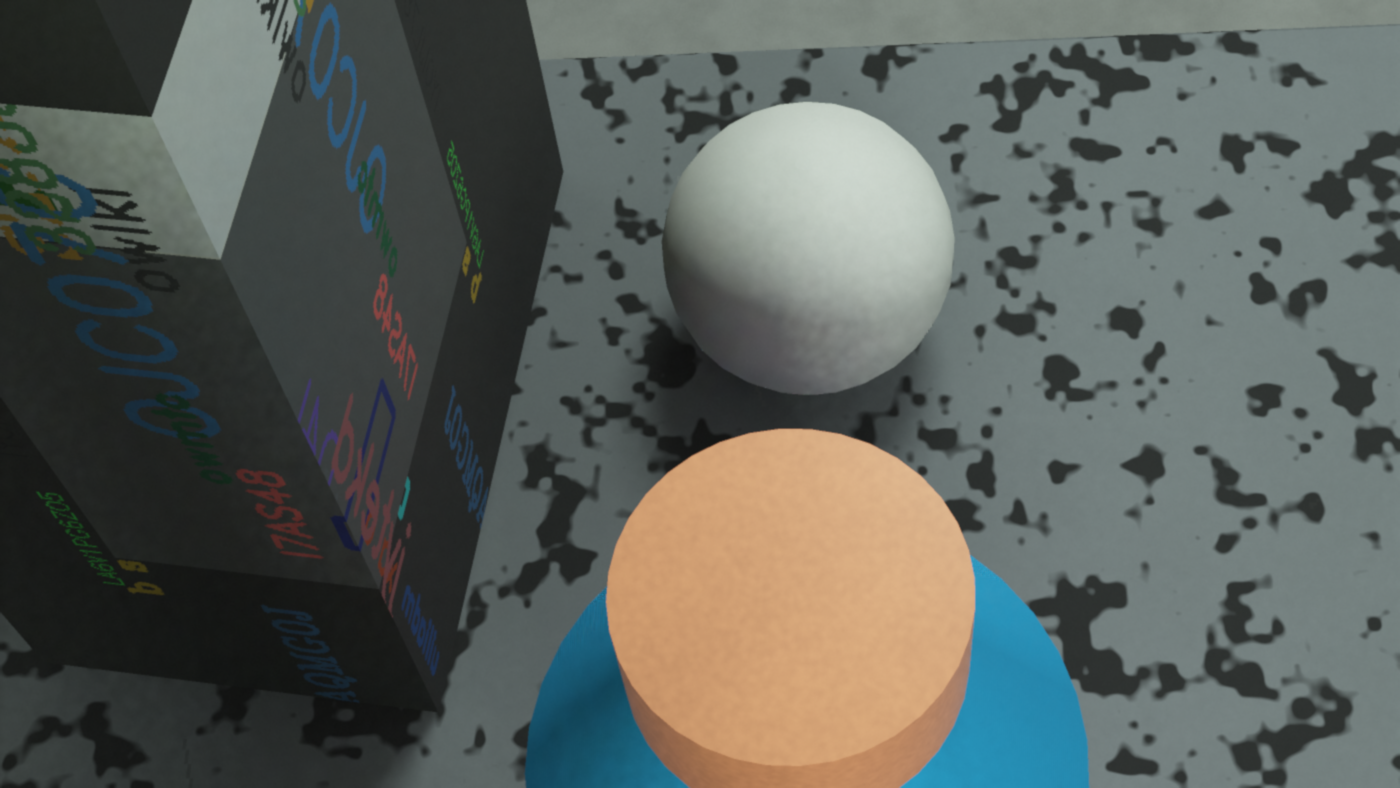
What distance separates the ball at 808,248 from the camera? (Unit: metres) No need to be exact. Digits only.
0.30
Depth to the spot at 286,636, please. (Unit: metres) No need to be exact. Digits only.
0.29
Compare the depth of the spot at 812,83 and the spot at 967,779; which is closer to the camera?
spot at 967,779
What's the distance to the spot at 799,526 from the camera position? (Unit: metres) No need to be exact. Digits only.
0.18
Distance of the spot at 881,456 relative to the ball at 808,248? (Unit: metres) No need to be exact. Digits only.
0.12
